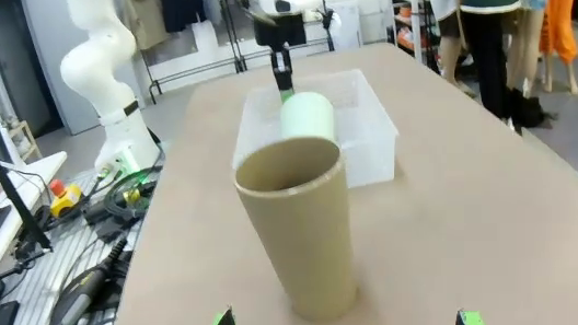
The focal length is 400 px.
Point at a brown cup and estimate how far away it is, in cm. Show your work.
Position in the image: (300, 233)
Edges: (258, 236), (349, 223)
Size in pixels = √((349 − 258)² + (236 − 223)²) = 92 px
Actual size ≈ 7.2 cm
Depth = focal length × actual size / size in pixels = 400 × 7.2 / 92 = 31.3 cm
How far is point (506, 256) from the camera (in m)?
0.39
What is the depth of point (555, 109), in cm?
239.5
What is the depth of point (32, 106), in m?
3.71
